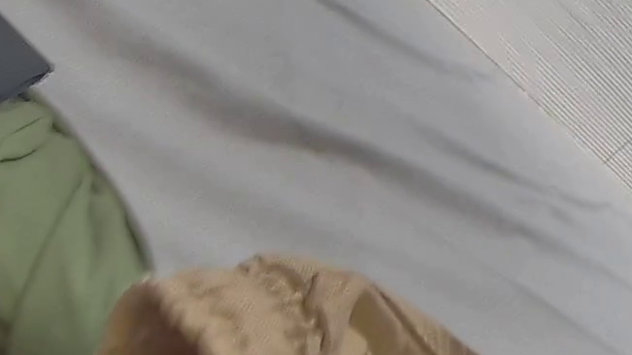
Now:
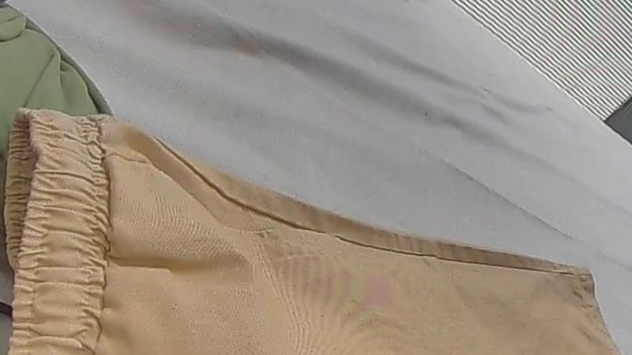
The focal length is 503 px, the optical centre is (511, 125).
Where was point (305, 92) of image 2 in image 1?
[375, 203]
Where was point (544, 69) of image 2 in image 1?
[592, 157]
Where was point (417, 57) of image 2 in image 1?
[483, 153]
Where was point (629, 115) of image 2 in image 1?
out of view
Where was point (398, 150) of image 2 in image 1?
[472, 272]
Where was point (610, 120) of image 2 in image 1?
out of view
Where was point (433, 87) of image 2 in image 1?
[500, 189]
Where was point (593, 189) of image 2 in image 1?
out of view
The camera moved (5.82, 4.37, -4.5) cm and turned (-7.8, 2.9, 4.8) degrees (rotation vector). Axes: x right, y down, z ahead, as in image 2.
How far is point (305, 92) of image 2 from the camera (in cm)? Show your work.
Match in image 1: (375, 203)
Lens distortion: too large to triangulate
Estimated depth ~ 39.9 cm
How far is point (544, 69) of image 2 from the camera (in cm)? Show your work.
Match in image 1: (592, 157)
Lens distortion: small
Corrected for the turn = (592, 157) rotated by (7.8, -2.9, -4.8) degrees = (566, 83)
Shift in x = 566 - 544 = 22 px
Pixels from centre = 566 - 511 = 55 px
Depth = (focal length * move right - pixels from centre * move ahead) / shift = (503 * 5.82 - 55 * (-4.5)) / 22 = (2927.46 - (-247.5)) / 22 = 3174.96 / 22 = 144.3 cm
